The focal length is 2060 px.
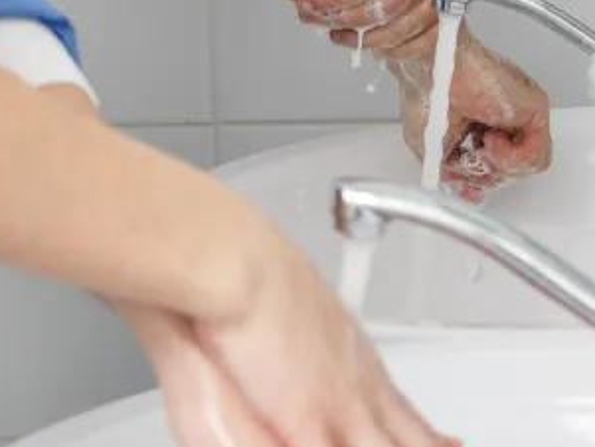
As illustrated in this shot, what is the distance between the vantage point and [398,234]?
128 centimetres

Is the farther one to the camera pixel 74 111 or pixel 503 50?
pixel 503 50

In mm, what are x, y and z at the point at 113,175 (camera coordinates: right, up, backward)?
(-56, 15, -634)

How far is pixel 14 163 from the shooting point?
2.01 ft

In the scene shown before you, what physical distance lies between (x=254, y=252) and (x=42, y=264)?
7 centimetres

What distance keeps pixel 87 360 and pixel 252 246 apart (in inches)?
43.5

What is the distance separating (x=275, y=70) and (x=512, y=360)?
2.46 ft

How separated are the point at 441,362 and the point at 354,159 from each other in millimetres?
475

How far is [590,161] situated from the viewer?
1364 millimetres

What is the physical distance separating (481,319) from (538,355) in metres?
0.29

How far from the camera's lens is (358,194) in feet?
2.11

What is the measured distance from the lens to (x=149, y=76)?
65.9 inches

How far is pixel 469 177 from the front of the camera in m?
1.32

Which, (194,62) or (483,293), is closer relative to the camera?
(483,293)

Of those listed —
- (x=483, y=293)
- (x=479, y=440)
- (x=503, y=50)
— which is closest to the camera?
(x=479, y=440)

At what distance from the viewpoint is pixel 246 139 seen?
1680mm

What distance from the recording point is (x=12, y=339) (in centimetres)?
176

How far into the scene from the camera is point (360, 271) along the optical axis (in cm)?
72

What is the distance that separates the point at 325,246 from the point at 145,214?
2.03ft

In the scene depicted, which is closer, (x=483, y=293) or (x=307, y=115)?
(x=483, y=293)

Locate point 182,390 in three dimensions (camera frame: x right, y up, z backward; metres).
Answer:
(-0.04, -0.06, -0.72)

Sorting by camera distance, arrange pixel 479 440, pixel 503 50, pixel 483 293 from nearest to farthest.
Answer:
pixel 479 440 → pixel 483 293 → pixel 503 50

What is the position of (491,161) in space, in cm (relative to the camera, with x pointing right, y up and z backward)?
(12, 4, -131)
